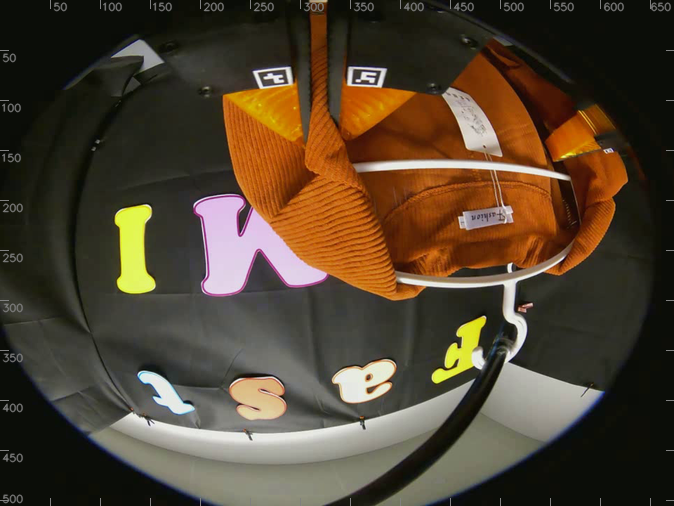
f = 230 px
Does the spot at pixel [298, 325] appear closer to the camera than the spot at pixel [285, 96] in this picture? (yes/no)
no
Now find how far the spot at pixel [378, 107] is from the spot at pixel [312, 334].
approximately 648 millimeters
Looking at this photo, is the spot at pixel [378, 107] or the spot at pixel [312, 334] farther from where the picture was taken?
the spot at pixel [312, 334]
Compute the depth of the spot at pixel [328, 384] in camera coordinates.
approximately 662 millimeters
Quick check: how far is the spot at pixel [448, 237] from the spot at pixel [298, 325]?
approximately 556 millimeters
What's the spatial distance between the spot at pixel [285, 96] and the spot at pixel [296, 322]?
approximately 622 millimeters
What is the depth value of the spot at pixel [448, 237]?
approximately 149 millimeters
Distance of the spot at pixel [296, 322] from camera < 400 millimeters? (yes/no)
no
